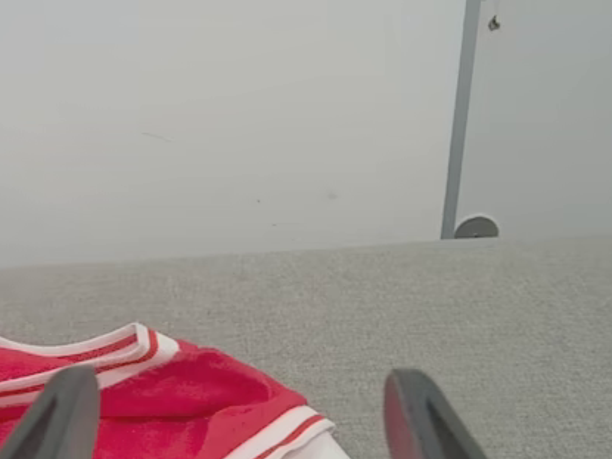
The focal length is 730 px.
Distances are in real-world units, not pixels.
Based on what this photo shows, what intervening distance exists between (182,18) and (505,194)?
34.4 cm

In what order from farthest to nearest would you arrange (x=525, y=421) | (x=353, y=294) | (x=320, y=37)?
(x=320, y=37)
(x=353, y=294)
(x=525, y=421)

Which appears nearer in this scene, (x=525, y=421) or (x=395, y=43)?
(x=525, y=421)

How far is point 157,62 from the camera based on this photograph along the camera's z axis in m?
0.564

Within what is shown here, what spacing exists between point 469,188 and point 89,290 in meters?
0.412

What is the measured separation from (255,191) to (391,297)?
0.859 feet

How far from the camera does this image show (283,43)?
571 millimetres

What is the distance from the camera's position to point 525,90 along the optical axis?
0.664 m

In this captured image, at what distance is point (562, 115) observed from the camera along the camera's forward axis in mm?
680

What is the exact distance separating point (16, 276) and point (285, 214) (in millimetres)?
274

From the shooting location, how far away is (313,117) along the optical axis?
0.603m

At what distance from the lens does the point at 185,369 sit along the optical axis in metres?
0.279

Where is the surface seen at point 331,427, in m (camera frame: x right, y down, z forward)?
(0.009, 0.077, 0.283)

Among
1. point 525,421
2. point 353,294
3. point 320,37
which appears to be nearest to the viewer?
point 525,421

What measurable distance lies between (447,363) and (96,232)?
38.1 cm

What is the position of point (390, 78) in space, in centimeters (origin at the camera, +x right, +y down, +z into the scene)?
(6.6, -11.9, 59.9)

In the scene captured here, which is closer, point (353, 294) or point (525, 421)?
point (525, 421)

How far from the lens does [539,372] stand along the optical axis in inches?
13.14

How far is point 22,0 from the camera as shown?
1.722 feet

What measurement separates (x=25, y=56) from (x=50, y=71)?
0.021 meters

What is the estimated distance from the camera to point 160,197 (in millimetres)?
616

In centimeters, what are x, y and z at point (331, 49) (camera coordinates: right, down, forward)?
(1.8, -13.9, 58.0)
